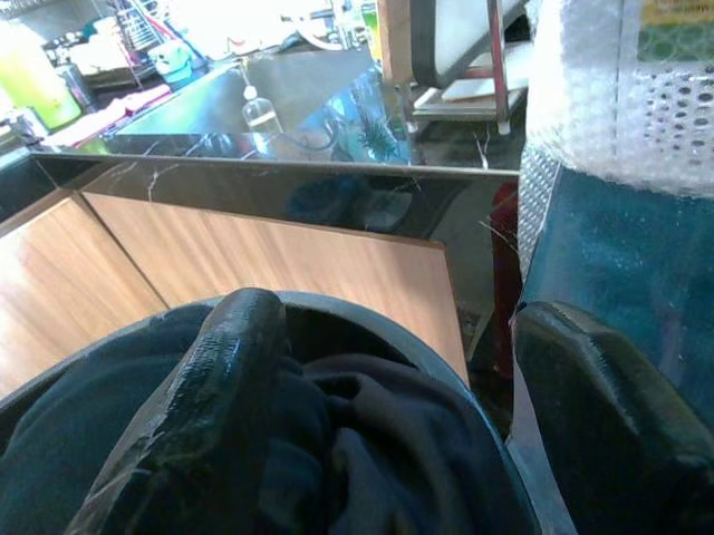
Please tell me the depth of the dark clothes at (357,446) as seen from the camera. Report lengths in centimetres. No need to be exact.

13 centimetres

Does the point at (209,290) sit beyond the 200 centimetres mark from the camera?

no

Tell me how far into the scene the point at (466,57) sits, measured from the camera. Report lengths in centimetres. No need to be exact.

40 centimetres

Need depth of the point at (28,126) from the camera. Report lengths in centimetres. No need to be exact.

115 centimetres

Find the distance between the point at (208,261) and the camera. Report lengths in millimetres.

970 millimetres

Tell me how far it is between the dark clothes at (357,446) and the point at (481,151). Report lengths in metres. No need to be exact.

0.37 metres

